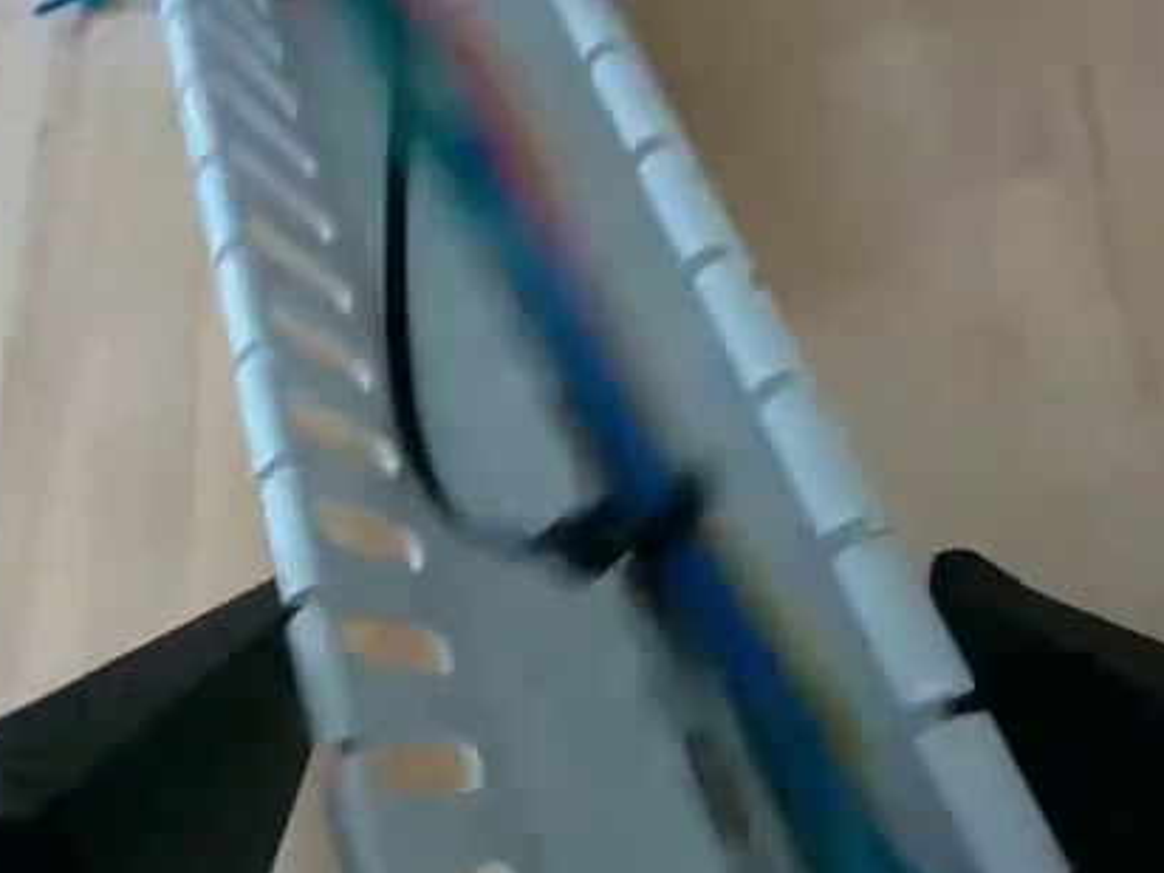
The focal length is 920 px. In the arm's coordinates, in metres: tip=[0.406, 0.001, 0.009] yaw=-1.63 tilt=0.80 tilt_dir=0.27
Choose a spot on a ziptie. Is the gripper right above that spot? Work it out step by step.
Ziptie: at (399, 329)
Where the gripper would land: (655, 623)
Gap right in the picture ~ -0.038 m
Gap up in the picture ~ 0.049 m
Picture right, in the arm's axes = (cos(yaw), sin(yaw)) = (cos(-1.63), sin(-1.63)) = (-0.059, -0.998)
Picture up, in the arm's axes = (-sin(yaw), cos(yaw)) = (0.998, -0.059)
Move = gap right * picture right + gap up * picture up = -0.038 * (-0.059, -0.998) + 0.049 * (0.998, -0.059) = (0.051, 0.035) m
Goal = tip + move = (0.406, 0.001) + (0.051, 0.035) = (0.457, 0.036) m
Length of the move = sqrt(0.051**2 + 0.035**2) = 0.062 m
Lined up (within 0.02 m)? 0.062 >= 0.02, so no
